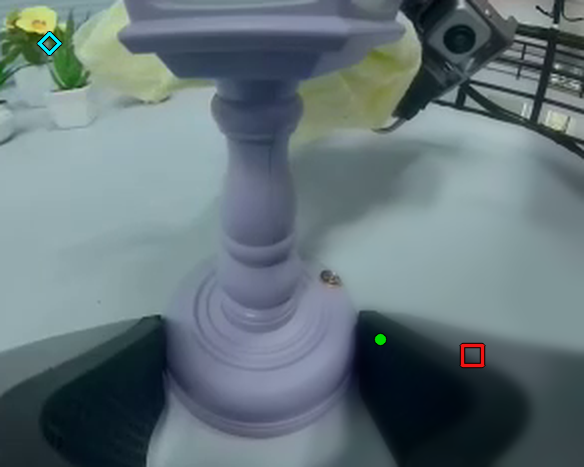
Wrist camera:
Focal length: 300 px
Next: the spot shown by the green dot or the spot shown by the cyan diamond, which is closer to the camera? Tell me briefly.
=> The spot shown by the green dot, it seems.
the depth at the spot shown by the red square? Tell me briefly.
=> 0.054 m from the camera.
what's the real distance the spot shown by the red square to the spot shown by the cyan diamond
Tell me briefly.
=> It comes to 0.538 m.
